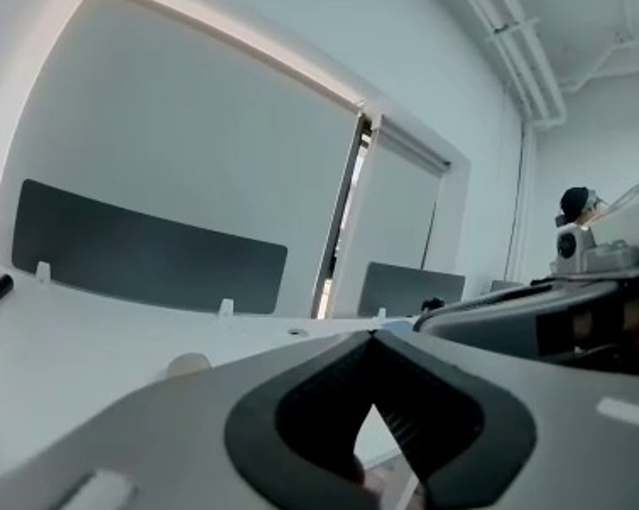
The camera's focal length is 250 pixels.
(1) Going by depth from the camera, is the spot at (x=296, y=260) the nearer one relative to the spot at (x=501, y=205)? Reply YES or NO.
Solution: YES
(2) What is the depth value of the spot at (x=506, y=254)? I need it in feet. Leave out the unit.
Solution: 7
(3) The spot at (x=553, y=249) and the case located at (x=188, y=363): which is further from the camera?
Solution: spot at (x=553, y=249)
(4) The spot at (x=563, y=34) — depth? I need it in feet. Leave out the unit.
Solution: 4
